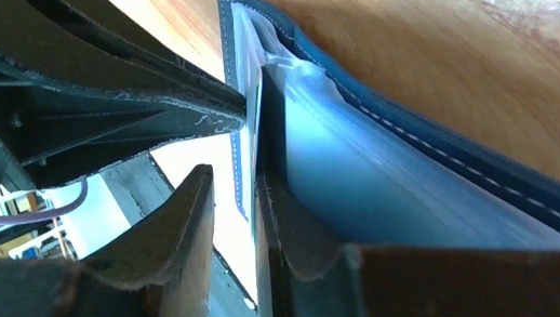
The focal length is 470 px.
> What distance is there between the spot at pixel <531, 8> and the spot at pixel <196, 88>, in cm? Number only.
9.8
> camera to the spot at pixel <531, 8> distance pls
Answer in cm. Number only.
9.1
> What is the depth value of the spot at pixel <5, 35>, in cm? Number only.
9.3
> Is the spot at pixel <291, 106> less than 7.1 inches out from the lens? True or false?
true
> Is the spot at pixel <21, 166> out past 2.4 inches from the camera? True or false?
true
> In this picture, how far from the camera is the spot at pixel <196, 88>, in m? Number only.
0.153
